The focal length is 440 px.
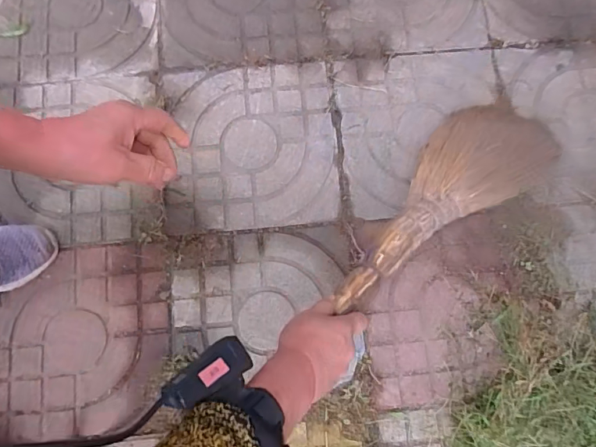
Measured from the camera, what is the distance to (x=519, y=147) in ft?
2.332

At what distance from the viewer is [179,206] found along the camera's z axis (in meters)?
0.740

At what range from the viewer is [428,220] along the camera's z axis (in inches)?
23.56

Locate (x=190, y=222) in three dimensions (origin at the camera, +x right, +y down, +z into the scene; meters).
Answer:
(-0.178, -0.002, 0.734)

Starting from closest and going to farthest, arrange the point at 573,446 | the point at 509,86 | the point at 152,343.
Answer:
the point at 573,446 < the point at 152,343 < the point at 509,86

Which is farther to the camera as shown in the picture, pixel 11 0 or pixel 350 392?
pixel 11 0

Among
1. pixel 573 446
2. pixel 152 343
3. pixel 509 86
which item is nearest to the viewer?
pixel 573 446

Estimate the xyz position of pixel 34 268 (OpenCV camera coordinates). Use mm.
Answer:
(-409, 70, 690)

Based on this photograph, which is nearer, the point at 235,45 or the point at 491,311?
the point at 491,311

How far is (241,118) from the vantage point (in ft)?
2.525

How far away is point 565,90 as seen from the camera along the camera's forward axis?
782mm

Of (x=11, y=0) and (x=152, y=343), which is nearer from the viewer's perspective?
(x=152, y=343)

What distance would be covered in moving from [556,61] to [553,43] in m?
0.035

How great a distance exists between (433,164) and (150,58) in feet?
1.717

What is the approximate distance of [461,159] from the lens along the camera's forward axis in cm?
67.8

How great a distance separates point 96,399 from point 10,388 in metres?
0.130

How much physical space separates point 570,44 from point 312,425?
794 mm

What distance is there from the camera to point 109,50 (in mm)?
791

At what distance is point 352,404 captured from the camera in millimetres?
670

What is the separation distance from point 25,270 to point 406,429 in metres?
0.631

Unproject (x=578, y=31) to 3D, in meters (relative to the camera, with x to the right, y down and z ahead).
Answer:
(0.510, -0.348, 0.805)

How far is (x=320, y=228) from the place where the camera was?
0.734 m

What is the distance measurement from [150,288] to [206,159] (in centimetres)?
23.1
